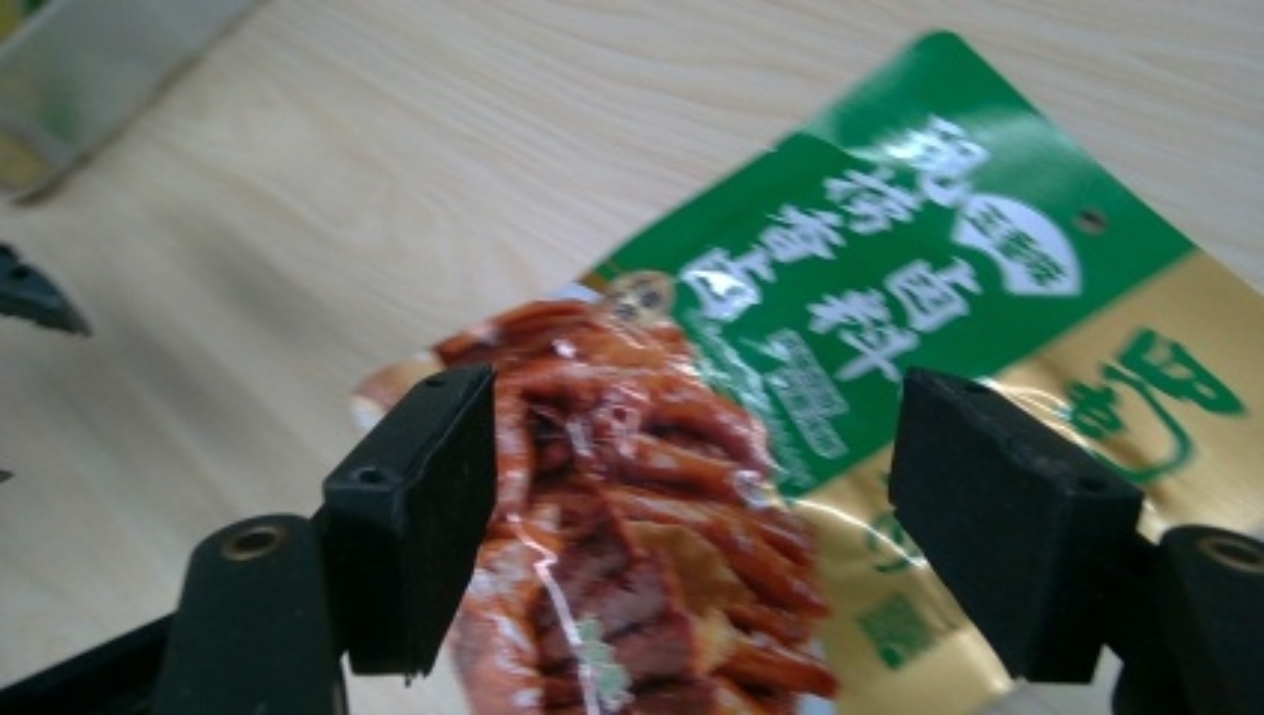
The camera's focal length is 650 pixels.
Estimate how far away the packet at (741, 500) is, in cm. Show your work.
Physical size ~ 22.8 cm
Opposite edges: (461, 673), (1178, 233)
Size in pixels = sqrt((1178 - 461)**2 + (673 - 233)**2) = 841 px
Distance from the camera = focal length * physical size / size in pixels = 650 * 22.8 / 841 = 17.6 cm
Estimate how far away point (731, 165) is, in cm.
22.5
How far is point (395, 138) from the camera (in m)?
0.263
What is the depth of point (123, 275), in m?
0.260
